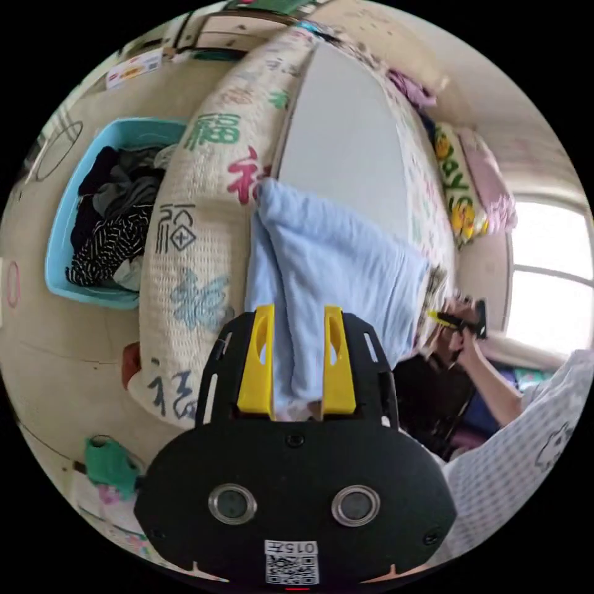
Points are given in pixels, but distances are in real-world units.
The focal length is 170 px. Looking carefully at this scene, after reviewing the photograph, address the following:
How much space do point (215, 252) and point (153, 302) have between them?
0.12m

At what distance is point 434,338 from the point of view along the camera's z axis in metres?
0.74

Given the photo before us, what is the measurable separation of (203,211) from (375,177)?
1.509ft

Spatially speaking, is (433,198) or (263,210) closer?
(263,210)

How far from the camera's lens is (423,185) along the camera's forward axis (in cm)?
65.3

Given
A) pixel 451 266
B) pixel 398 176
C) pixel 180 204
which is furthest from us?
pixel 451 266

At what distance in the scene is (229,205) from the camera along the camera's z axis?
23.4cm

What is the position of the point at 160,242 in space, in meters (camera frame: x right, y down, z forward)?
(-0.206, -0.091, 0.200)

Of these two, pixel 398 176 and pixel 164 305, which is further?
pixel 398 176

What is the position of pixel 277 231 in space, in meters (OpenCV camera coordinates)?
(-0.032, -0.107, 0.244)

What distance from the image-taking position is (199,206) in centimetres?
21.1

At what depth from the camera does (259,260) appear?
0.25 metres

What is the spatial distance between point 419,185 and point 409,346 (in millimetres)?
780

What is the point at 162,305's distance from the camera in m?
0.20

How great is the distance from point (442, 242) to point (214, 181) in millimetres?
1268

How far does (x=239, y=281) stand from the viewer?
0.26 metres

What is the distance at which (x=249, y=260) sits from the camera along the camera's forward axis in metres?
0.26

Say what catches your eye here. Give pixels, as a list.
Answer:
- grey sheet [340,136]
- light blue long sleeve [334,253]
